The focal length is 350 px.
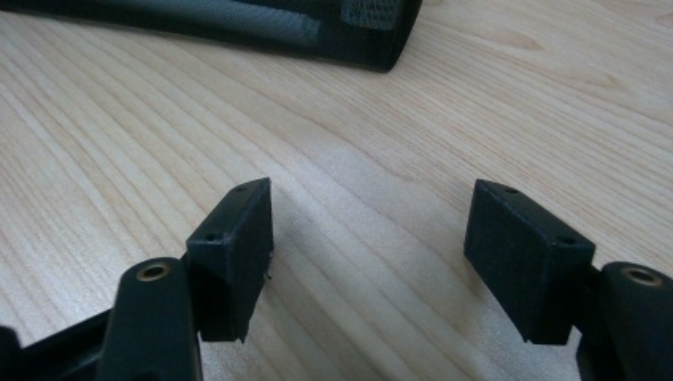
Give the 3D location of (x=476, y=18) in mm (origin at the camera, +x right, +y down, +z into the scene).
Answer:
(67, -81, 162)

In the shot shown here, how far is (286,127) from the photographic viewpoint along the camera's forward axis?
13.0 cm

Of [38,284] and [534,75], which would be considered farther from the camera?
[534,75]

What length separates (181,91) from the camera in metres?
0.14

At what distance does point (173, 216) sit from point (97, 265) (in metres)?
0.03

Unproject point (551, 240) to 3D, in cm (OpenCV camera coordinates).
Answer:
(4.0, 0.9, 6.3)

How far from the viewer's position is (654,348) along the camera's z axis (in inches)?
1.84

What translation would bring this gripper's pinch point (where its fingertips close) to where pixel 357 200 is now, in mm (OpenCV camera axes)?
(-2, -3, 2)

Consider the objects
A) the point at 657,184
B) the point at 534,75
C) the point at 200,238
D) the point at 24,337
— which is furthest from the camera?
the point at 534,75

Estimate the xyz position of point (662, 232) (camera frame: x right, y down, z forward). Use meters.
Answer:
(0.103, 0.013, 0.108)

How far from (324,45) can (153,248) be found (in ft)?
0.32

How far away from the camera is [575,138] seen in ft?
0.41

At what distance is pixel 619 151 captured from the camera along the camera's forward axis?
0.12 metres

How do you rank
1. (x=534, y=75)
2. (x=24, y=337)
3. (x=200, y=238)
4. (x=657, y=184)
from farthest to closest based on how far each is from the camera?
(x=534, y=75) → (x=657, y=184) → (x=24, y=337) → (x=200, y=238)

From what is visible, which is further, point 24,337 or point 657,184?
point 657,184

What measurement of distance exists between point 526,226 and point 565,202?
5.8 centimetres

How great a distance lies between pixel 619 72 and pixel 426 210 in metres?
0.11

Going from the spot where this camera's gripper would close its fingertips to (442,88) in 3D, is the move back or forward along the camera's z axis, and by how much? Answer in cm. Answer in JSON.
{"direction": "forward", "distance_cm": 2.7}

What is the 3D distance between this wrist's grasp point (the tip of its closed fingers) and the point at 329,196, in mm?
12

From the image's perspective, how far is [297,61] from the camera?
0.15m

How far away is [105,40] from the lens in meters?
0.16

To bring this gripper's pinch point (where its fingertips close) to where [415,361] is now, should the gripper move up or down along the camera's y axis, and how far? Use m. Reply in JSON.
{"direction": "down", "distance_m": 0.038}

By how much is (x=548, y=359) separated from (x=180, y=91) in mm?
154

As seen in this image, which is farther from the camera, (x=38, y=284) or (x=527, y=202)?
(x=38, y=284)

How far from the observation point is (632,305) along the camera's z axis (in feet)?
0.17

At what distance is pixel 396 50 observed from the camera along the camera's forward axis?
0.14 m

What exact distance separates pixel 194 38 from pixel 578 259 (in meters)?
0.17
